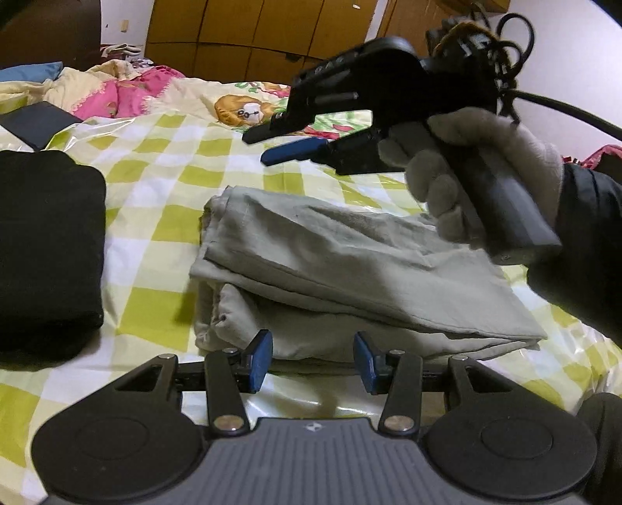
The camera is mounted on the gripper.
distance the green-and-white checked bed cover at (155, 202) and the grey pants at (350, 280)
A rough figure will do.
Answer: About 23 centimeters
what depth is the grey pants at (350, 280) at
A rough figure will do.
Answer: About 24 centimeters
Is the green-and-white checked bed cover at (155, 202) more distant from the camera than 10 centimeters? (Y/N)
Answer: Y
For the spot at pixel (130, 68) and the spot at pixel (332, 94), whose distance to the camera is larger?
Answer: The spot at pixel (130, 68)
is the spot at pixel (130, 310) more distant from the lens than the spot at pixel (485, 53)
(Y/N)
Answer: Y
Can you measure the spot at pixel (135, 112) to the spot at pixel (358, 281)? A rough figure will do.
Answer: About 65 centimeters
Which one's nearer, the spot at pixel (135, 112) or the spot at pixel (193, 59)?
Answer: The spot at pixel (135, 112)
